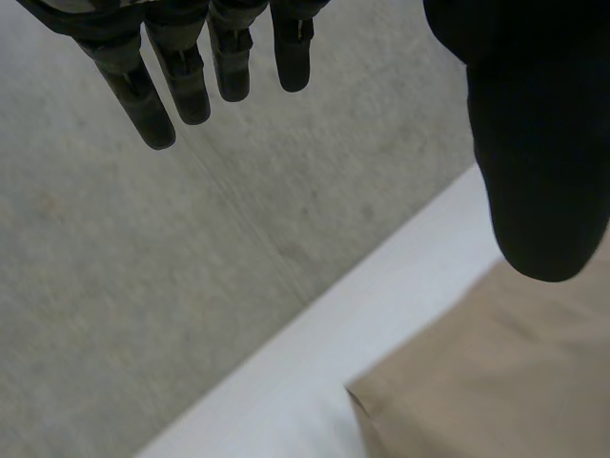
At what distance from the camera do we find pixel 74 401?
1.902 ft

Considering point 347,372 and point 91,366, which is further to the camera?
point 91,366

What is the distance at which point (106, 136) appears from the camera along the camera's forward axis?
24.19 inches

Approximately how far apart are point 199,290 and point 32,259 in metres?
0.26

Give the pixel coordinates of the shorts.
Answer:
(496,382)

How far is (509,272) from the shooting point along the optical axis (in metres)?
0.42

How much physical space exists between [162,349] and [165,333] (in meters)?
0.03

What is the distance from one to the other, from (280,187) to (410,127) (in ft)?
1.10

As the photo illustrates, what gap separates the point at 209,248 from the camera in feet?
2.18

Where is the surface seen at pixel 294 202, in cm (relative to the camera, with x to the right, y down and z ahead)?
(-2.3, -5.7, 72.3)

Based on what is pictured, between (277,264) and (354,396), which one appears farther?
(277,264)

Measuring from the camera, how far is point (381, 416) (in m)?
0.34

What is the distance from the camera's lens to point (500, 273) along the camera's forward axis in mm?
424

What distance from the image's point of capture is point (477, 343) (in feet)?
1.16

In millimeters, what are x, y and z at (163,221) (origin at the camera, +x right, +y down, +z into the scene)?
(-244, -18, 639)

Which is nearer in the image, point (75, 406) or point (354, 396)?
point (354, 396)

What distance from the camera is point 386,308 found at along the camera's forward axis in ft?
1.71

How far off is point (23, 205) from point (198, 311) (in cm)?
31.6
